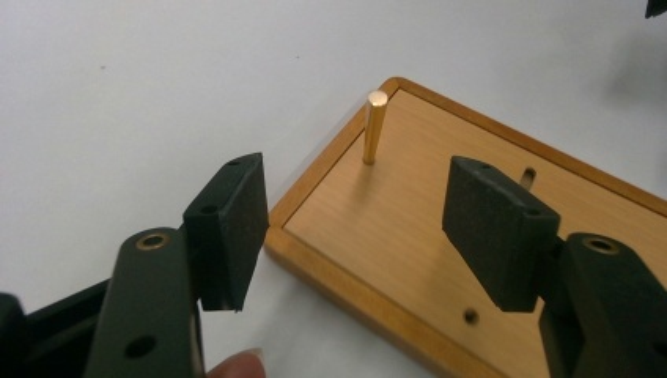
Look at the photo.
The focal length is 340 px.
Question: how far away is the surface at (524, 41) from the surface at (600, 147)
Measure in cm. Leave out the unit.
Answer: 10.1

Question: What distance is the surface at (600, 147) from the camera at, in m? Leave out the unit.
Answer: 0.198

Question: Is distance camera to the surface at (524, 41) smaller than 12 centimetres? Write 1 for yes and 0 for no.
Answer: 0

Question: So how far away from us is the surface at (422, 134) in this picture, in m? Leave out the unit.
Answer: 0.164

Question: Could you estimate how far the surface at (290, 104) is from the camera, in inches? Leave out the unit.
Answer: 7.9

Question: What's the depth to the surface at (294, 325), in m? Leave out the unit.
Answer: 0.136

